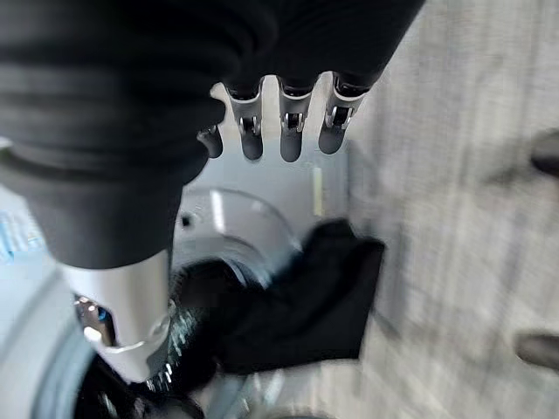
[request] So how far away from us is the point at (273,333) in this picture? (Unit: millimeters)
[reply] I'd estimate 438 mm.
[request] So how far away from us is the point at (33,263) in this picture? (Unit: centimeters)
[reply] Somewhere near 22.7 cm.
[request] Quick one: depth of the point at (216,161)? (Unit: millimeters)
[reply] The point at (216,161) sits about 335 mm away.
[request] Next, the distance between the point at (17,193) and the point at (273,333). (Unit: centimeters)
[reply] Approximately 43.2 cm.
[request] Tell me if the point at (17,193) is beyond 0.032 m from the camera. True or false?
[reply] true
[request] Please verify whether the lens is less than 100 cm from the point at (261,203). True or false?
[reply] true
